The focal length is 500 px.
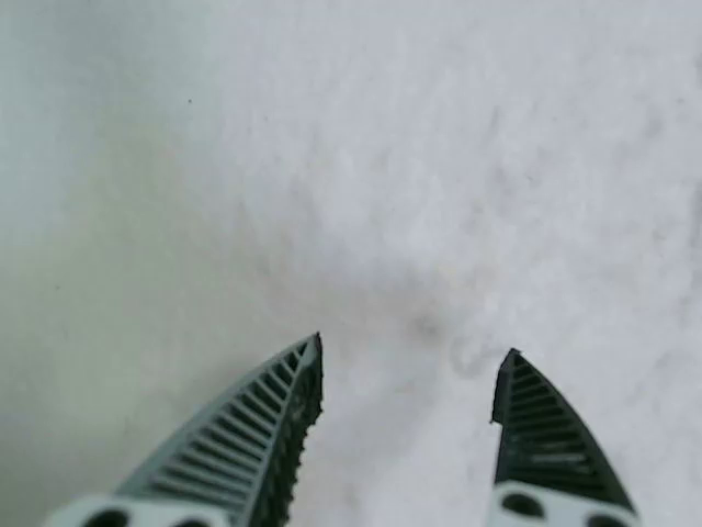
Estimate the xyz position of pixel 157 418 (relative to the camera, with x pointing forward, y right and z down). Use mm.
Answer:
(152, -55, 49)

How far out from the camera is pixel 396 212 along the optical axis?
0.467 feet

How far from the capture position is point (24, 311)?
155 mm

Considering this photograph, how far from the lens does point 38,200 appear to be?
0.503 ft

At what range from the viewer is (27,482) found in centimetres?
15.6

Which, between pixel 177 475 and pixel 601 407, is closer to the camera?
pixel 177 475

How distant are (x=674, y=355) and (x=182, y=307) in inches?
5.42

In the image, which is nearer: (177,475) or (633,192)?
(177,475)

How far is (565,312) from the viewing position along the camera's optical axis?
0.451ft

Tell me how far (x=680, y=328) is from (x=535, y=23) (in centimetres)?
9.1

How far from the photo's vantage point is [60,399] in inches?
6.09

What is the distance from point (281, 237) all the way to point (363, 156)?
3.3 cm

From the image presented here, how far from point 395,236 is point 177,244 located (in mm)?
65

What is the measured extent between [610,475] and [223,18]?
148 mm

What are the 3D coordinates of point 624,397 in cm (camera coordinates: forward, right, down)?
(13.6, 7.7, 3.8)

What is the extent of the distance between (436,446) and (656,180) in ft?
0.309

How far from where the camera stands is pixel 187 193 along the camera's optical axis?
0.149 metres

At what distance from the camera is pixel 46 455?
0.156 m

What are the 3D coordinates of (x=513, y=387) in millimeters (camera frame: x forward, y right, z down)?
(112, 39, 29)

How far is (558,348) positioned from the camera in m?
0.138

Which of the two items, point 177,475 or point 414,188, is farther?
point 414,188
